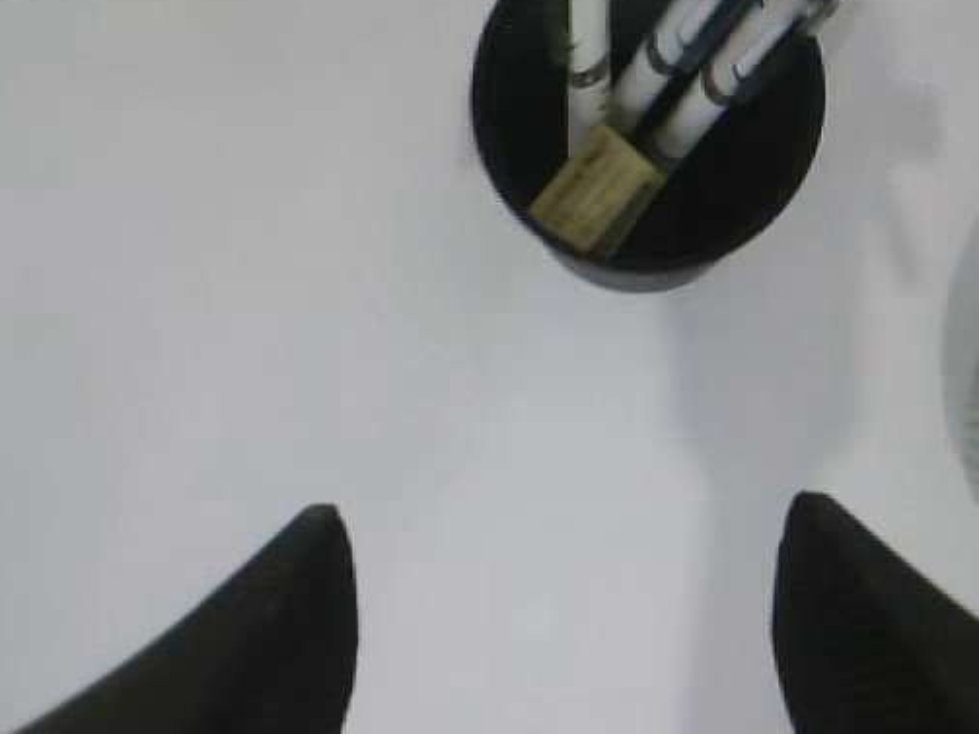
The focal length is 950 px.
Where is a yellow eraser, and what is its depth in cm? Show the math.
Pixel: (606, 183)
Endpoints: (563, 166), (634, 224)
Size in pixels = √((634 − 563)² + (224 − 166)²) = 92 px
True size ≈ 2.5 cm
Depth = focal length × true size ÷ size in pixels = 950 × 2.5 ÷ 92 = 25.8 cm
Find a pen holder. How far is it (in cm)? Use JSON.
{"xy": [744, 172], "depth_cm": 26.0}
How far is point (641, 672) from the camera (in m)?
0.322
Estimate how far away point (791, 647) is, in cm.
11.4
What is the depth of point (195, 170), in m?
0.322
